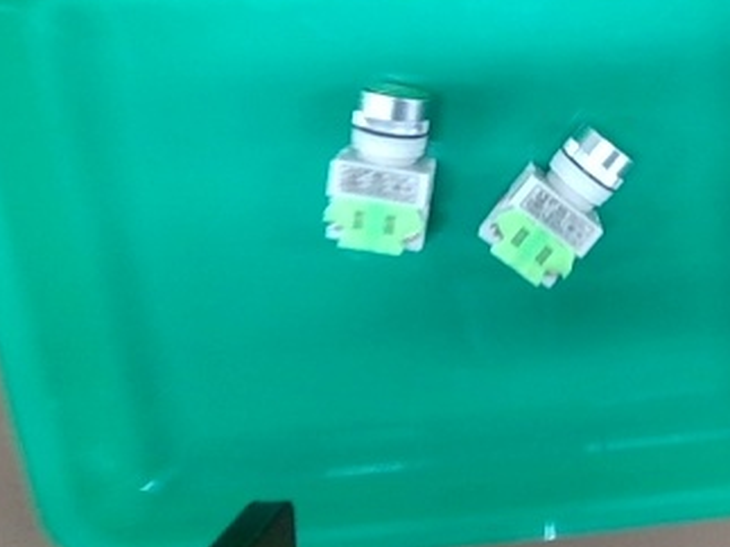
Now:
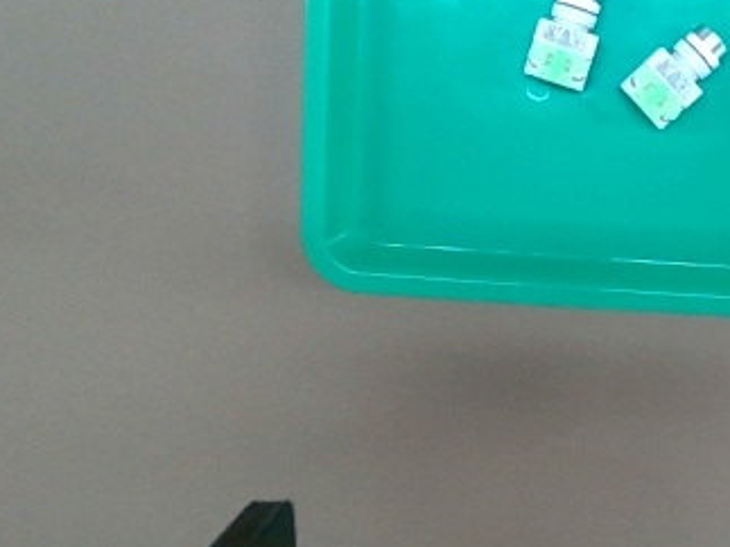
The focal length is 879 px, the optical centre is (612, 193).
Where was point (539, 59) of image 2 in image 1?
[344, 220]
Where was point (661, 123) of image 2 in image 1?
[546, 280]
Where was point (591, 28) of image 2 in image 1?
[417, 159]
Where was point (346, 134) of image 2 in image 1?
[78, 359]
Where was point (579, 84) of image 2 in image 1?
[415, 243]
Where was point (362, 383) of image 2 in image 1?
out of view
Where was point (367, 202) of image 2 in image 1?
[139, 436]
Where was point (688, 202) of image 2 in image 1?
[607, 363]
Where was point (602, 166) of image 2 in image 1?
[475, 335]
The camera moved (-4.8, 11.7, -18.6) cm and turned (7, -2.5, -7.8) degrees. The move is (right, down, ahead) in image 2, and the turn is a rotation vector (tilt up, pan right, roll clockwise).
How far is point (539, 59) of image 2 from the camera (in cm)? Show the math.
Match in image 1: (344, 220)
Lens distortion: small
Corrected for the turn = (344, 220) rotated by (-7, 2.5, 7.8) degrees = (375, 293)
Shift in y = 293 - 59 = 234 px
Pixels from centre = 293 - 193 = 100 px
Depth = (focal length * move down - pixels from centre * move ahead) / shift = (879 * 11.7 - 100 * (-18.6)) / 234 = (10284.3 - (-1860)) / 234 = 12144.3 / 234 = 51.9 cm
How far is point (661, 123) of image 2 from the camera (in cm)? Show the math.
Match in image 1: (546, 280)
Lens distortion: small
Corrected for the turn = (546, 280) rotated by (-7, 2.5, 7.8) degrees = (565, 382)
Shift in y = 382 - 123 = 259 px
Pixels from centre = 382 - 193 = 189 px
Depth = (focal length * move down - pixels from centre * move ahead) / shift = (879 * 11.7 - 189 * (-18.6)) / 259 = (10284.3 - (-3515.4)) / 259 = 13799.7 / 259 = 53.3 cm
